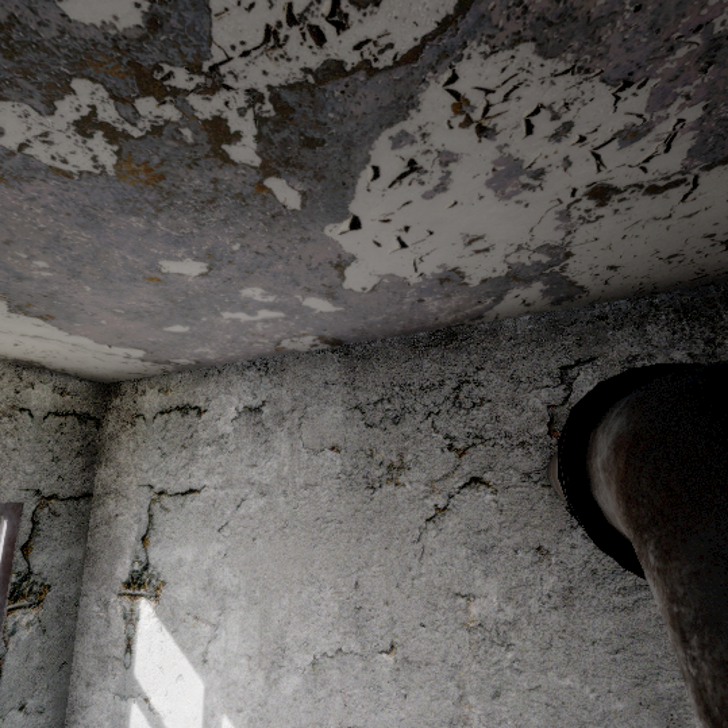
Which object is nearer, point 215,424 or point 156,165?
point 156,165

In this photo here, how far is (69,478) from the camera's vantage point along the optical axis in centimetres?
618

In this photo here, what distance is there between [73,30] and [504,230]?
2.70 meters

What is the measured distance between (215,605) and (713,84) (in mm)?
6497

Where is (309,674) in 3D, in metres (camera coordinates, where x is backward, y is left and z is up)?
(-4.84, 0.61, -3.42)

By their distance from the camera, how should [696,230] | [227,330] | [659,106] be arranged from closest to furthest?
[659,106]
[696,230]
[227,330]

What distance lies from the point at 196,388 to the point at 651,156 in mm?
5809

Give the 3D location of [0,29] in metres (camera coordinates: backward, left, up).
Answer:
(-1.59, 1.41, 1.30)

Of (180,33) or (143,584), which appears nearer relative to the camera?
(180,33)

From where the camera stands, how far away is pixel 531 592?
170 inches

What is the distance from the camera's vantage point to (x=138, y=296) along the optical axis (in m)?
3.91

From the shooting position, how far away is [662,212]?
3106 millimetres

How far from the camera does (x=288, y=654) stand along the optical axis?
4.97m

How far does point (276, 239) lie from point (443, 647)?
425cm

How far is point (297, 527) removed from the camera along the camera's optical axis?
5.28 meters

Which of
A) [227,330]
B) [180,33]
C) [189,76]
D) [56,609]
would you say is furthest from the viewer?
[56,609]

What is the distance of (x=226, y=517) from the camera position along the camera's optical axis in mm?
5638

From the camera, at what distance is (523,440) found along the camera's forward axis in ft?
15.3

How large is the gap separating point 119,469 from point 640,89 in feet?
23.8

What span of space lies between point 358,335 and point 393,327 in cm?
47

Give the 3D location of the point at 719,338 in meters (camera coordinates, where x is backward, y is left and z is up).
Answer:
(-4.29, -3.40, 0.25)

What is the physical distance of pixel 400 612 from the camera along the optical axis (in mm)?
4676

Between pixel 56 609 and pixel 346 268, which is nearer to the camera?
pixel 346 268
